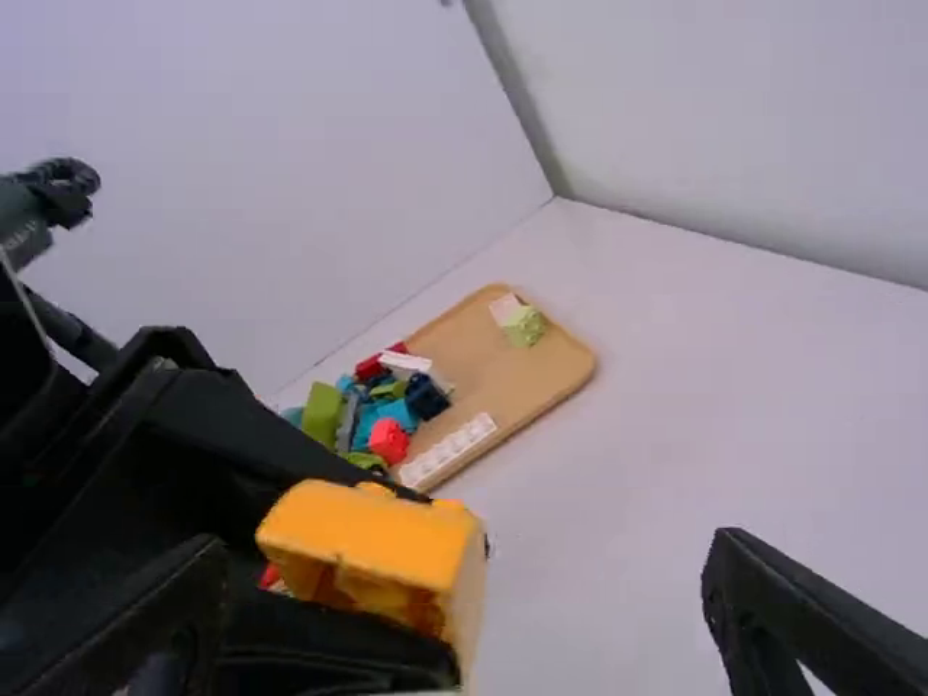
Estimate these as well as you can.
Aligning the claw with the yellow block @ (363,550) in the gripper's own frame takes 16 mm left and 9 mm up.
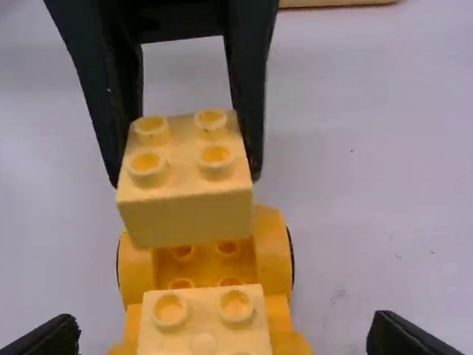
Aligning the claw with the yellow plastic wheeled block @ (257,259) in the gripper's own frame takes 10 mm right and 12 mm up.
